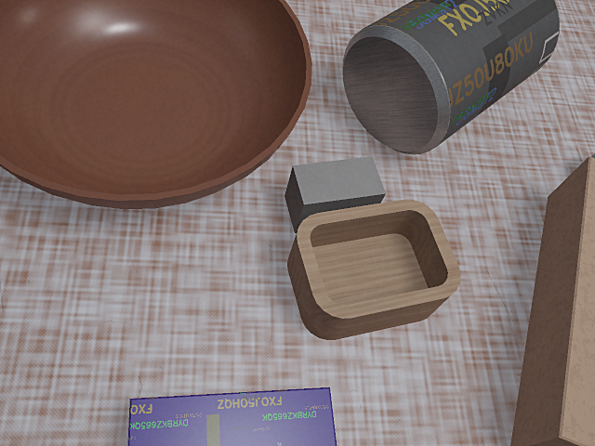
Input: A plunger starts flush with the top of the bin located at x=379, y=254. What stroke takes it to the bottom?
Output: 2.5 cm
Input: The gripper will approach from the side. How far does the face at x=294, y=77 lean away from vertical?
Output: 26°
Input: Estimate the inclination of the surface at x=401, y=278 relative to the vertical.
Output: 90°
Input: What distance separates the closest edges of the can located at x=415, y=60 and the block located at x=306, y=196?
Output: 2.9 cm
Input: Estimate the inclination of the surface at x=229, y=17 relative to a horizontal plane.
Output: 50°
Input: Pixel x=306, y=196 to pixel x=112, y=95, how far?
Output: 12.9 cm
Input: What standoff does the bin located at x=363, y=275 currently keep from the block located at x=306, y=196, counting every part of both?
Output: 0.6 cm
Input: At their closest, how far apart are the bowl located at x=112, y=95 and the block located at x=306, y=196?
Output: 1.2 cm
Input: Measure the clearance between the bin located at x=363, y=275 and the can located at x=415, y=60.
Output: 3.7 cm
